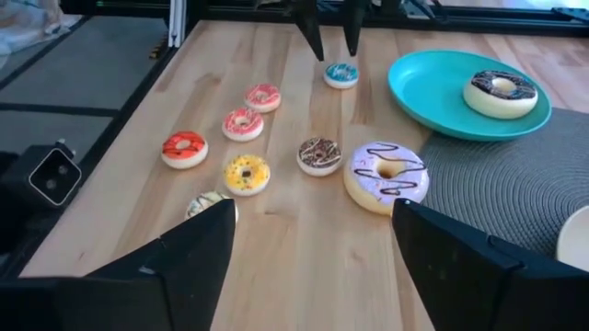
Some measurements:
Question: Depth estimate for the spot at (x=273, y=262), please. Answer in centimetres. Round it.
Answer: 26 cm

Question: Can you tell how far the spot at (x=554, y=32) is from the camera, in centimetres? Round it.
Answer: 54 cm

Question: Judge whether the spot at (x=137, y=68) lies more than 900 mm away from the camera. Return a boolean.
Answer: true

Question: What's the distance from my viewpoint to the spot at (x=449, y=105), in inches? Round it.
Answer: 16 in

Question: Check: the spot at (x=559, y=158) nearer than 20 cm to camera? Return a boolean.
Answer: false

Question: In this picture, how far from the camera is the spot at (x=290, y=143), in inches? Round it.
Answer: 14 in

